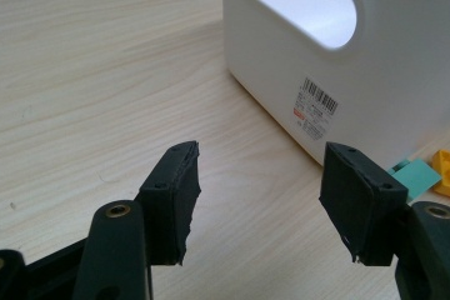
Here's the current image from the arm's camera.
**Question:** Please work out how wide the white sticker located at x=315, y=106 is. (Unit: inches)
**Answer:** I'd say 1.0 in.

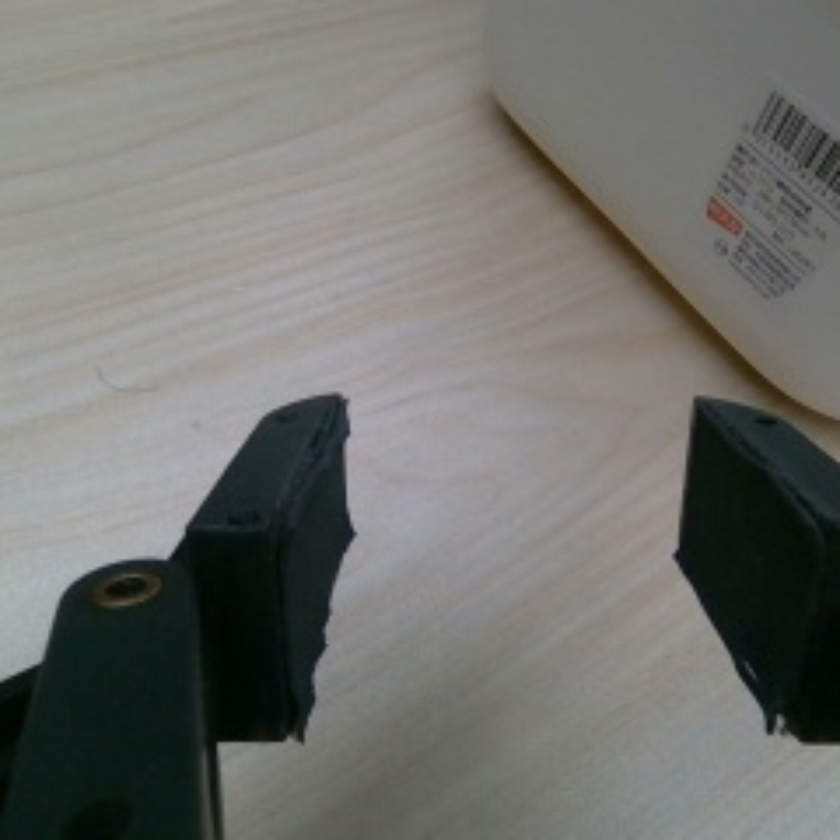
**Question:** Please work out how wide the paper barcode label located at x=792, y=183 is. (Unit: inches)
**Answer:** I'd say 1.1 in.

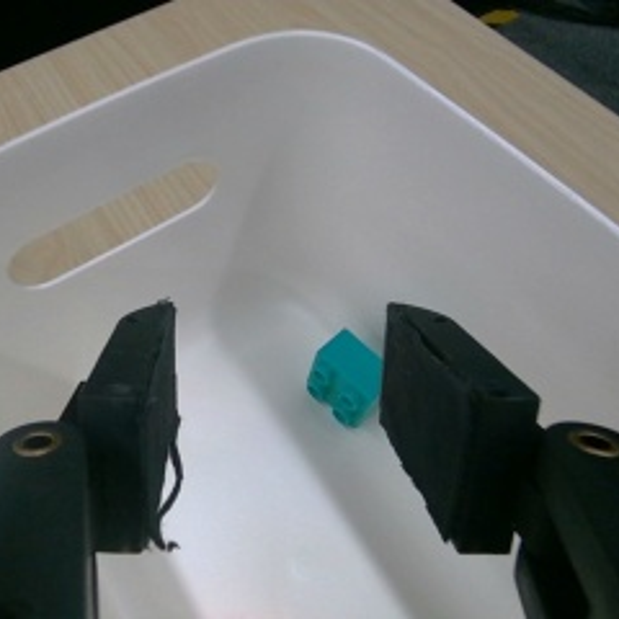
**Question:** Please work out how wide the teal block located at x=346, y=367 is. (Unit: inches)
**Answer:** I'd say 1.2 in.

